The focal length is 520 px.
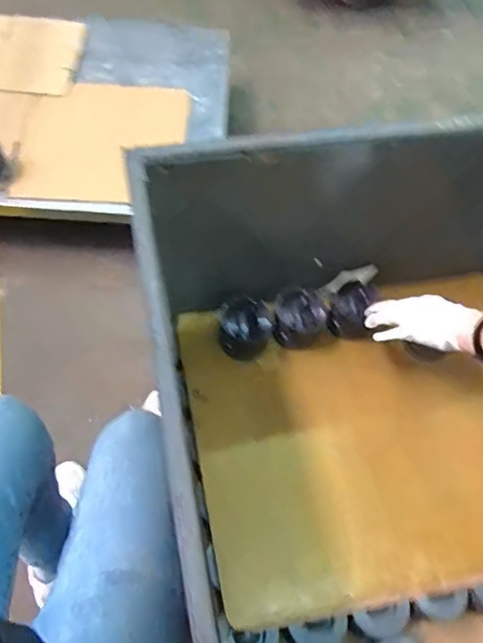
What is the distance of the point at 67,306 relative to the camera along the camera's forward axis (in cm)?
132.3

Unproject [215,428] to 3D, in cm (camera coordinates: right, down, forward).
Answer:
(-4.2, 17.5, 84.7)

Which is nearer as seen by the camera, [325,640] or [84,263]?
[325,640]

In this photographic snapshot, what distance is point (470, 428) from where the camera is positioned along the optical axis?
32.69 inches

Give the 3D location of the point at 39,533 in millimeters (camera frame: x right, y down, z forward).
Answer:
(-300, 316, 774)

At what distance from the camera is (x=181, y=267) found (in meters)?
0.81

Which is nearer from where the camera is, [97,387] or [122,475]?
[122,475]

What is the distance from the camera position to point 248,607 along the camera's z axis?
2.399 ft

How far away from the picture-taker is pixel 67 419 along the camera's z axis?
1330 mm

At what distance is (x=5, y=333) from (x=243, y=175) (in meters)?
0.89

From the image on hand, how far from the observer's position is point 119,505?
1.855ft

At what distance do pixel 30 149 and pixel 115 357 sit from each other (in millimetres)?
631

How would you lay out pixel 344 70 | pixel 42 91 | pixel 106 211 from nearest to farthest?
pixel 106 211, pixel 42 91, pixel 344 70

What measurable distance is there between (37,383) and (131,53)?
0.94 m

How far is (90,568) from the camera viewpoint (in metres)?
0.52

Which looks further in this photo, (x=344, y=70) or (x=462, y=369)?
(x=344, y=70)

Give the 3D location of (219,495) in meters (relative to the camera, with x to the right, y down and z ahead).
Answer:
(-0.034, 0.269, 0.802)

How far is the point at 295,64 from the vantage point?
192.5 cm

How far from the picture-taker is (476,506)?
2.626 ft

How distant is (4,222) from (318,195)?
0.85 m

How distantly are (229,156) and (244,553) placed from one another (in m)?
0.56

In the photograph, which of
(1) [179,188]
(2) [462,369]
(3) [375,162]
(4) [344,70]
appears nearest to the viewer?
(1) [179,188]

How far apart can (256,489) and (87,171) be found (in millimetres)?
1088
